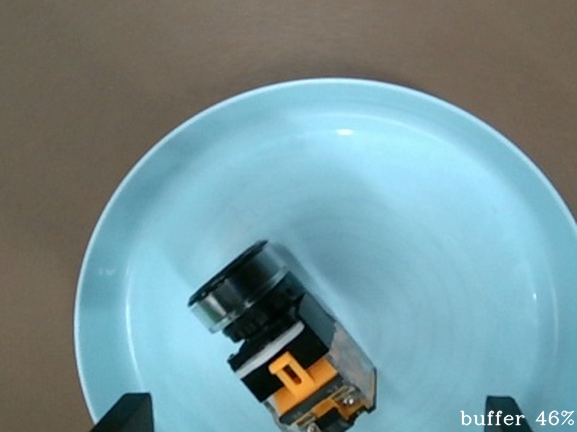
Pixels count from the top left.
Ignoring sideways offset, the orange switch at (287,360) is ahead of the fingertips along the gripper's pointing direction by 0.8 in.
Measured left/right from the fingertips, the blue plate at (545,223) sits 3.0 in right.
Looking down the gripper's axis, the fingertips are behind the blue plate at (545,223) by 1.4 in.
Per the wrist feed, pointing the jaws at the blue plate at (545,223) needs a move up.
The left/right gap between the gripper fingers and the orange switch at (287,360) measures 0.4 in left.
